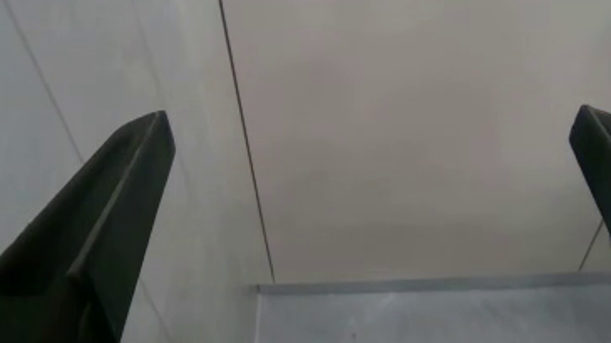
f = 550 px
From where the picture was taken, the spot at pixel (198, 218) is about 48.1 cm away.
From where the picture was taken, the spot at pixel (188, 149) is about 45.5 cm away.
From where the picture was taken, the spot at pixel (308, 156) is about 53.8 cm away.
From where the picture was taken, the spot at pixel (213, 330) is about 52.4 cm away.
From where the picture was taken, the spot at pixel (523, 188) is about 58.4 cm away.
